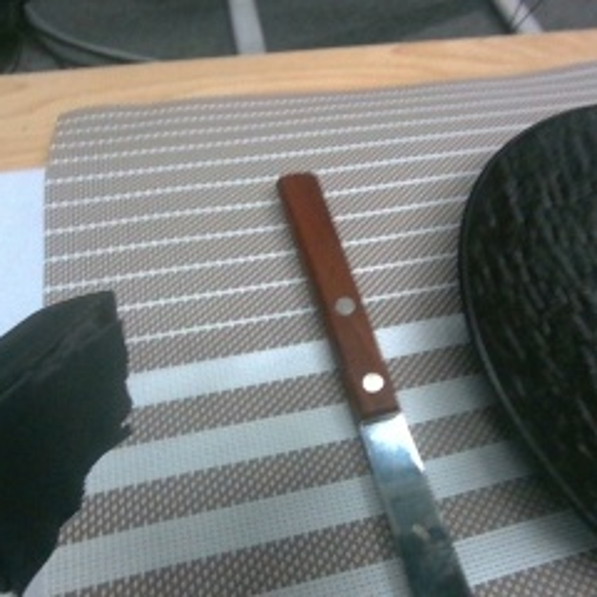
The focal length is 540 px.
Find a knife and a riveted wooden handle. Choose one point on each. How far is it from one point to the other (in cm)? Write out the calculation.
Knife: at (421, 536), depth ≈ 14.0 cm
Riveted wooden handle: at (366, 379), depth ≈ 15.9 cm
Gap in the image plane ≈ 4.0 cm
Depth gap = 15.9 - 14.0 = 1.9 cm
Straight-line distance = √(gap in the image plane² + depth gap²) = √(4.0² + 1.9²) = 4.4 cm
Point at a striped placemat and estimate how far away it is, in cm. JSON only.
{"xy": [230, 511], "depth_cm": 14.5}
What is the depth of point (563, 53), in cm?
31.9
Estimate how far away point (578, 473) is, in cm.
13.6
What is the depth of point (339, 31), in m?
1.446
